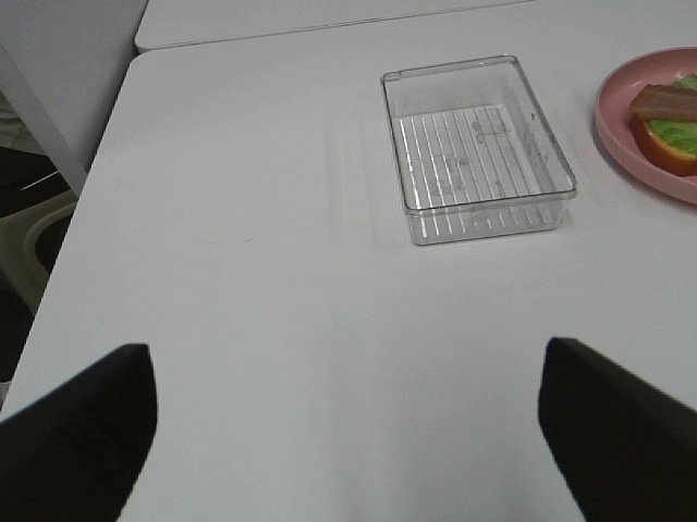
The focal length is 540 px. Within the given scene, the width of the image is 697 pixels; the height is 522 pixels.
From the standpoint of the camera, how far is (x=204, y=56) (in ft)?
2.22

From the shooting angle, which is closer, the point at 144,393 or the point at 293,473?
the point at 144,393

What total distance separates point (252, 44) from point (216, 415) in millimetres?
484

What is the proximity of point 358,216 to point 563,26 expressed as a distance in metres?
0.37

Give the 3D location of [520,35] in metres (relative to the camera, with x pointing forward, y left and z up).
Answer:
(0.634, -0.203, 0.237)

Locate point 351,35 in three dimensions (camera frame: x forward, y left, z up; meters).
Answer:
(0.673, -0.006, 0.252)

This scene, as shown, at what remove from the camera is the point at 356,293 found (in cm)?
42.6

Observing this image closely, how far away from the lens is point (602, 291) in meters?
0.40

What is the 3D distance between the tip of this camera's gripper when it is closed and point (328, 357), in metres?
0.28

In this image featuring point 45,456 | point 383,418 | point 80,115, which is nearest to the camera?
point 45,456

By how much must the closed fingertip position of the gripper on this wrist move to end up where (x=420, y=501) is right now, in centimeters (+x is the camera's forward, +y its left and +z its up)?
(20.3, -4.4, -12.6)

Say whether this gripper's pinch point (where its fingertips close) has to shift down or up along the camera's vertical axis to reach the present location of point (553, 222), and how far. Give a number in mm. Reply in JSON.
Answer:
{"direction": "up", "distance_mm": 44}

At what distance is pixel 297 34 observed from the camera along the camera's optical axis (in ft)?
2.26

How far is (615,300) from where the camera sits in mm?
399

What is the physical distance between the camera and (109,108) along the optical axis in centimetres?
63.6

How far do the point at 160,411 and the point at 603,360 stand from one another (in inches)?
13.47

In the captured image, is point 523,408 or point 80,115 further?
point 80,115

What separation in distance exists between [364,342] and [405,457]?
87mm

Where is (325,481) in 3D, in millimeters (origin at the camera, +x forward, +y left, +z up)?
(337, 13, -152)

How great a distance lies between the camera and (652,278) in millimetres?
407

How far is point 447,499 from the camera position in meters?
0.32

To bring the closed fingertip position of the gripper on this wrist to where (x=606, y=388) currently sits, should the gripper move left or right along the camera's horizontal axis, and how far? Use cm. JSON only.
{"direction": "right", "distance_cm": 4.6}

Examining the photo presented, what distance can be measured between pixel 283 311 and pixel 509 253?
0.19 meters

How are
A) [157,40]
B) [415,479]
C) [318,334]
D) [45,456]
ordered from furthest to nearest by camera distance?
[157,40] > [318,334] > [415,479] > [45,456]

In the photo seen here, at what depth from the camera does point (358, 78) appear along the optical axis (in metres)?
0.61

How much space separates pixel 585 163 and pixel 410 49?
10.14 inches

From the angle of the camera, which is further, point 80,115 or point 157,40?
point 157,40
